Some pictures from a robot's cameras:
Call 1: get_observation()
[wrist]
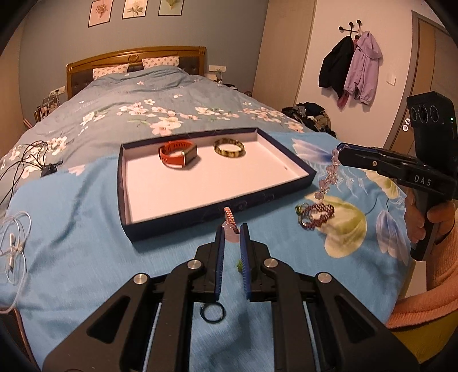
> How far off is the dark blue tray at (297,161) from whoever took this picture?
315 mm
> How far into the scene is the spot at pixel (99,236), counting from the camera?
160 mm
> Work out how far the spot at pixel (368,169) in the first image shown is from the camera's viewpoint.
136 mm
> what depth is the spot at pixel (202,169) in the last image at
288 mm
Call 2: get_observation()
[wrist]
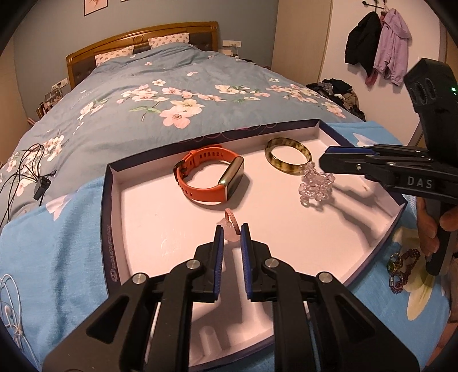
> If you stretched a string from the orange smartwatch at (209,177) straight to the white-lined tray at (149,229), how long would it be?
80 mm
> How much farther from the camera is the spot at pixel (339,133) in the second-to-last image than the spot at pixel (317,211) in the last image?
1318 mm
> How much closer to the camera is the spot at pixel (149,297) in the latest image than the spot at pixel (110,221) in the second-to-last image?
119 mm
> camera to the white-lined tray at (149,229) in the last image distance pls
139 mm
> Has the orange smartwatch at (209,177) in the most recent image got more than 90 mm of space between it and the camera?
yep
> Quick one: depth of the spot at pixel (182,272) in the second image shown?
72 mm
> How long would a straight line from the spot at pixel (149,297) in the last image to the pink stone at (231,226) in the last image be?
79 mm
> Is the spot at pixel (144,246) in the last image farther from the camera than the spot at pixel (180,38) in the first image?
nope
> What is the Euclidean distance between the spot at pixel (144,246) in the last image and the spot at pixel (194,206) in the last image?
58 mm
